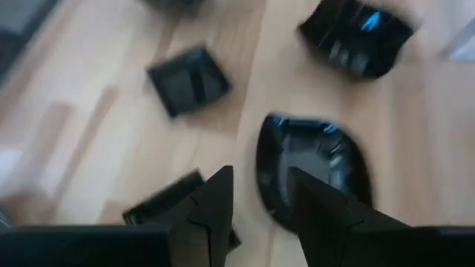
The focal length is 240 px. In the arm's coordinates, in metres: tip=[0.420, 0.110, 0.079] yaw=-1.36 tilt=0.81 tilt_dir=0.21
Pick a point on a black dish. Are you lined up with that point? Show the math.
Black dish: at (297, 142)
Going straight down, the gripper lands at: (251, 207)
Offset right in the image: about 0.037 m
Offset up in the image: about 0.046 m
Image right, in the arm's axes = (cos(yaw), sin(yaw)) = (cos(-1.36), sin(-1.36)) = (0.209, -0.978)
Image up, in the arm's axes = (-sin(yaw), cos(yaw)) = (0.978, 0.209)
Move = offset right * image right + offset up * image up = 0.037 * (0.209, -0.978) + 0.046 * (0.978, 0.209) = (0.053, -0.027) m
Goal = tip + move = (0.420, 0.110) + (0.053, -0.027) = (0.473, 0.083) m
Length of the move = sqrt(0.053^2 + (-0.027)^2) = 0.059 m
Lined up (within 0.02 m)? 0.059 >= 0.02, so no
